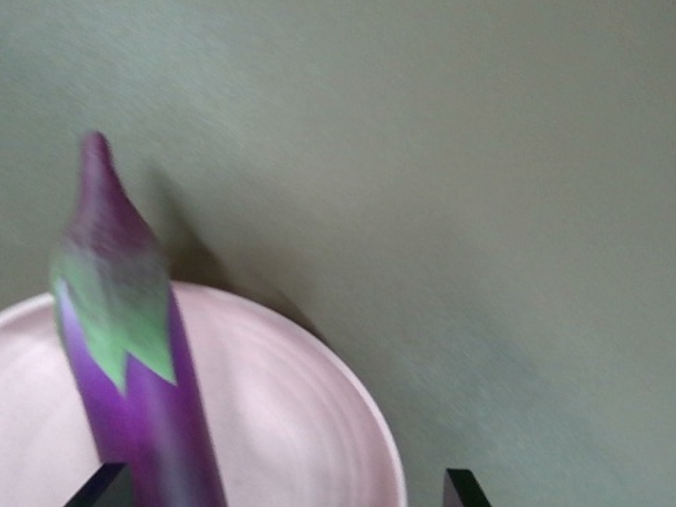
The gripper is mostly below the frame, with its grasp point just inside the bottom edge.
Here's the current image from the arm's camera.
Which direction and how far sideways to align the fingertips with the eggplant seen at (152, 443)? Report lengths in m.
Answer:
0.042 m left.
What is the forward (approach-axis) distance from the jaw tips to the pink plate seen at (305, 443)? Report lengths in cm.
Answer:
5.8 cm.
